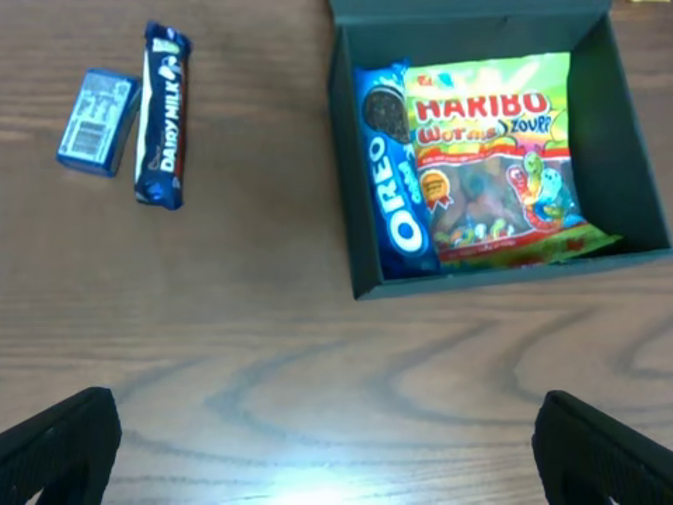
Prompt: What vertical jog, in the gripper's own frame, puts the fingertips in line with the blue box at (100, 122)? Answer in centimetres. Round it.
Response: up by 1

Prompt: Is the bar beyond where the jaws end up after a 60 cm advance along their pointing direction? (yes/no)
Response: no

Prompt: Distance between end-effector fingertips and the container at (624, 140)? Answer in centimetres. Round it. Just the number.
Response: 33

Prompt: From the end effector's own viewpoint, up or down to point at the bar?
Response: up

Prompt: How far do the arm's fingertips sit from the Haribo bag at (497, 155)? Answer in centimetres. Round it. Just the number.
Response: 32

Prompt: How far forward of the tool tip is the blue box, along the tool axis? Answer in centimetres. Round it. Just the number.
Response: 27

Prompt: Is the Oreo pack within 3.4 cm of the gripper's line of approach? (yes/no)
Response: no

